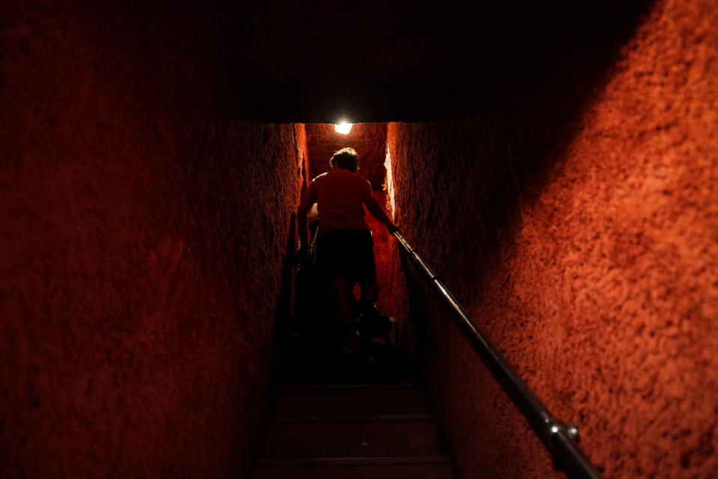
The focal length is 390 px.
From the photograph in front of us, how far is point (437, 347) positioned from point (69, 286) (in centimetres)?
168

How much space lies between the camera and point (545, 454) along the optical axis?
890 mm

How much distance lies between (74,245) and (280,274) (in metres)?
2.00

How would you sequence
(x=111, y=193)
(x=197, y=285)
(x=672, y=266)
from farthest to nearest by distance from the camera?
(x=197, y=285) > (x=111, y=193) > (x=672, y=266)

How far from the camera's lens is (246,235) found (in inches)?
66.2

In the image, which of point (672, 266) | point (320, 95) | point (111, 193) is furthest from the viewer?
point (320, 95)

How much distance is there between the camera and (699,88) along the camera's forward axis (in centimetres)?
52

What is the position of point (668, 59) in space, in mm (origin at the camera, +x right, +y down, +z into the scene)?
(465, -271, 581)

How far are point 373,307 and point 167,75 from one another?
2067mm

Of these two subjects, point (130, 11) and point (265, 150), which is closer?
point (130, 11)

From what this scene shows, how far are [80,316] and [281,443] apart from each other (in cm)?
146

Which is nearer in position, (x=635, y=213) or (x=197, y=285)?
(x=635, y=213)

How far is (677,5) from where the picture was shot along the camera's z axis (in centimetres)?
57

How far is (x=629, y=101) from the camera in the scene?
653 millimetres

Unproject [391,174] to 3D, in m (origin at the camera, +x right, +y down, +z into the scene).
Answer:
(0.36, -0.71, 4.21)

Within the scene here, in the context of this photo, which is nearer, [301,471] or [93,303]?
[93,303]

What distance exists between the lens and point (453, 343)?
168cm

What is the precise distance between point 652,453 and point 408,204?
8.45ft

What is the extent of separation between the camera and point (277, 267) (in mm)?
2473

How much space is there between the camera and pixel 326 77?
1.34m

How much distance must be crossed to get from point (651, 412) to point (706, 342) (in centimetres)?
15

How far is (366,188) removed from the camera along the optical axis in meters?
2.68

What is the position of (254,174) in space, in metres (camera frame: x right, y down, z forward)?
(-0.52, -0.32, 1.91)
